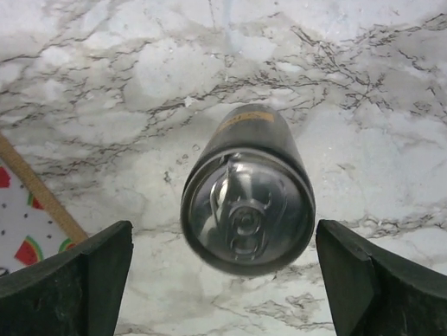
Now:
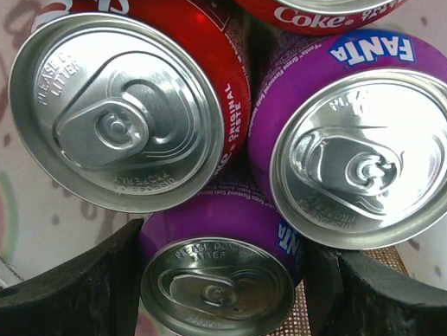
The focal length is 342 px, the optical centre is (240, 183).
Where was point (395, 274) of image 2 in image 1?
on the gripper
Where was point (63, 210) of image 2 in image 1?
out of view
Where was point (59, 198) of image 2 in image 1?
out of view
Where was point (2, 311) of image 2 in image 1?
on the gripper
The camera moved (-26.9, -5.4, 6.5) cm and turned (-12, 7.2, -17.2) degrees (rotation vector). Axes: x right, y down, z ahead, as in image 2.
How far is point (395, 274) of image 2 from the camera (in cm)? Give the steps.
Same point in image 1: it moves with the camera, so can't triangulate
Estimated depth: about 8.6 cm
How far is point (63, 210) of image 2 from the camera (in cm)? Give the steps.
Same point in image 1: out of view, so can't triangulate
Estimated depth: about 12.1 cm
